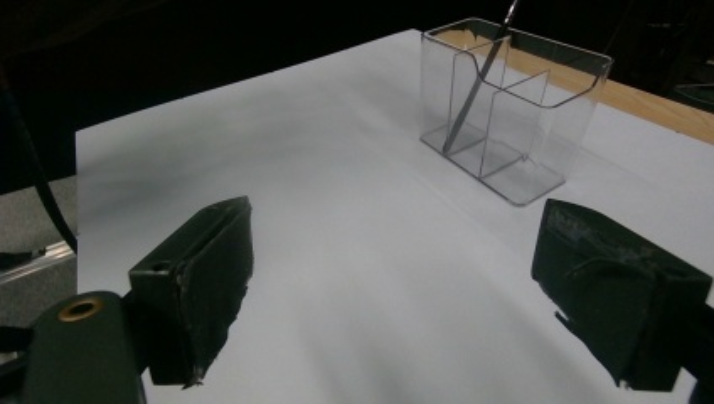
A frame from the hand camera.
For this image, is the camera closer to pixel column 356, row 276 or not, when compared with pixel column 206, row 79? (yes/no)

yes

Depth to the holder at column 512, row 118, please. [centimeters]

24.8 centimeters

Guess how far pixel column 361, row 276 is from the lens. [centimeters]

24.9 centimeters

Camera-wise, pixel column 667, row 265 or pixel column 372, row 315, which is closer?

pixel column 667, row 265

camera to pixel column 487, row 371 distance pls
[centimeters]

19.6 centimeters

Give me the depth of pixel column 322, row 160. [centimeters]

35.1 centimeters

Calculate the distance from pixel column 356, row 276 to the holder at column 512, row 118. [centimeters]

15.1 centimeters

